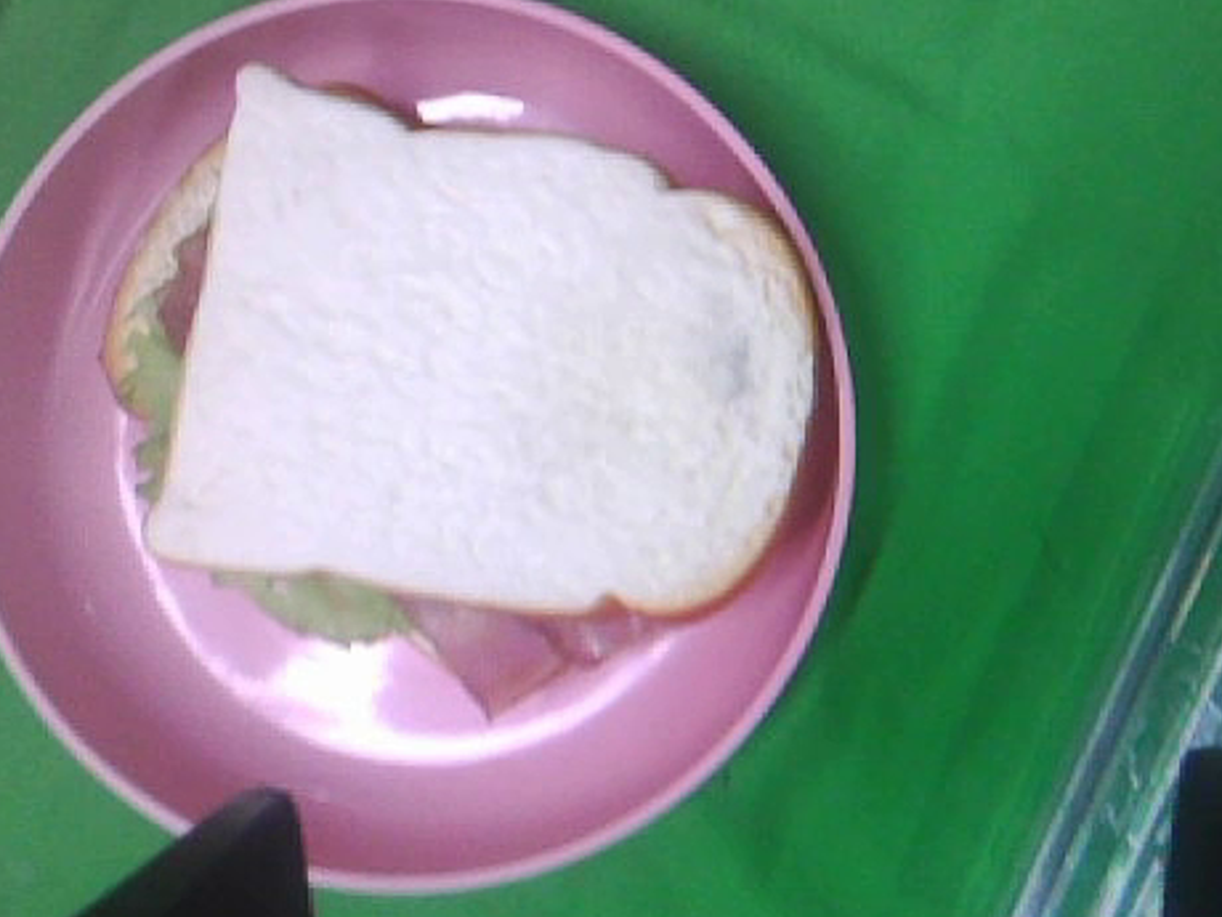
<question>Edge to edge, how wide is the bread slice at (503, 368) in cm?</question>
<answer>13.0 centimetres</answer>
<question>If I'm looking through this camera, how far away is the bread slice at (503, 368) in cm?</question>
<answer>28.0 centimetres</answer>
